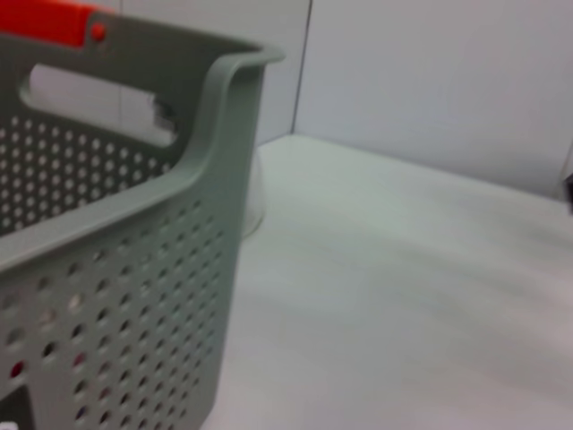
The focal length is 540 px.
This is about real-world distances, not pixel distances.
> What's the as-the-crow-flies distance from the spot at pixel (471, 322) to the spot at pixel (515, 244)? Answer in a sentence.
The distance of the spot at pixel (471, 322) from the spot at pixel (515, 244) is about 187 mm.
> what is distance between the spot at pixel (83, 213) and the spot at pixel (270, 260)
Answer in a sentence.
Taking depth into account, the spot at pixel (83, 213) and the spot at pixel (270, 260) are 324 mm apart.
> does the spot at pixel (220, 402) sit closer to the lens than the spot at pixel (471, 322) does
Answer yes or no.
yes
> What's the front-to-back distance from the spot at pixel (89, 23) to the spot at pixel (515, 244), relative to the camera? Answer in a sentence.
Seen from the camera, the spot at pixel (515, 244) lies further off than the spot at pixel (89, 23) by about 268 mm.
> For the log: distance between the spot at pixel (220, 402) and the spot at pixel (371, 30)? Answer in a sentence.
The spot at pixel (220, 402) and the spot at pixel (371, 30) sit about 612 mm from each other.
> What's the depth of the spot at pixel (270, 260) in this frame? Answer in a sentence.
Relative to the camera, the spot at pixel (270, 260) sits at a depth of 461 mm.
